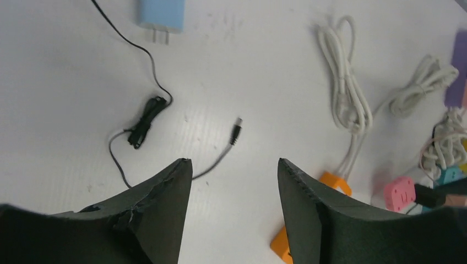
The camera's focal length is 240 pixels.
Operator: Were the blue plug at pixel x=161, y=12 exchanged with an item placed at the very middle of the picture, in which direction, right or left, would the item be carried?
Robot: left
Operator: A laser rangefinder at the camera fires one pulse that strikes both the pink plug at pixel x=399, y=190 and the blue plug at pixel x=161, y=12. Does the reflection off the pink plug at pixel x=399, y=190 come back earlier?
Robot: no
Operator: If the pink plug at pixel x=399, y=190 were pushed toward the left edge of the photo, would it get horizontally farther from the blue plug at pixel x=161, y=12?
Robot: no
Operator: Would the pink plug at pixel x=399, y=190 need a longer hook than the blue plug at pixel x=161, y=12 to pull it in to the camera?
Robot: yes
